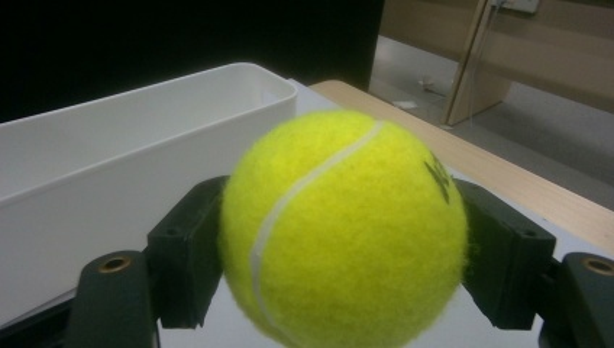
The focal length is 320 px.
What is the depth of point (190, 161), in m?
0.23
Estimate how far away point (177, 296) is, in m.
0.07
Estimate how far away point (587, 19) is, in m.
1.18
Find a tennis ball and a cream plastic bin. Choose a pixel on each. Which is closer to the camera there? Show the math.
Tennis ball: at (342, 242), depth ≈ 6.7 cm
Cream plastic bin: at (136, 170), depth ≈ 20.7 cm
Comparison: 6.7 < 20.7
Closer: tennis ball
